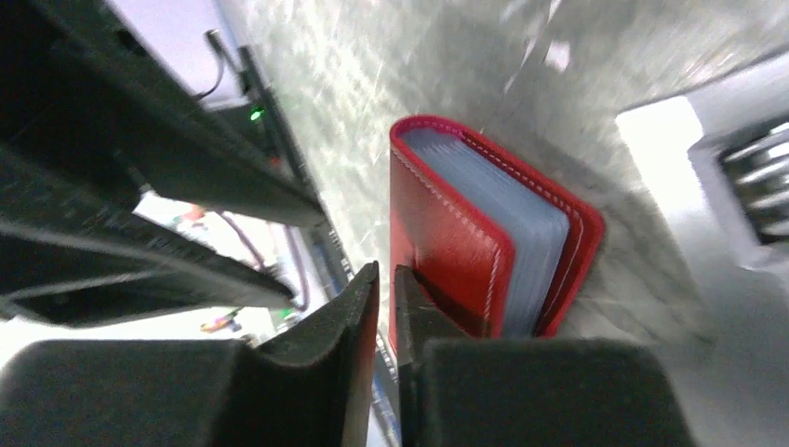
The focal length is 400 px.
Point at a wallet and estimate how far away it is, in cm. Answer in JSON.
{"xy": [497, 237], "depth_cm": 9.3}
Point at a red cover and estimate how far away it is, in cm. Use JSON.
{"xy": [450, 242], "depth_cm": 11.2}
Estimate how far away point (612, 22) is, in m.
0.084
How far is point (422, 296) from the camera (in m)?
0.109
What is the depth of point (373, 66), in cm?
19.0
